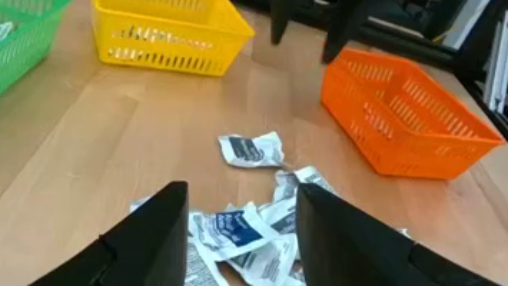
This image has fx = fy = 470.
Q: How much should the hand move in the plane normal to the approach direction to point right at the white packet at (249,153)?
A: 33 millimeters right; 94 millimeters down
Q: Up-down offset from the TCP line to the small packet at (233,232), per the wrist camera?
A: 101 millimeters down
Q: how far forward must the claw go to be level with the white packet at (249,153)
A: roughly 248 millimeters
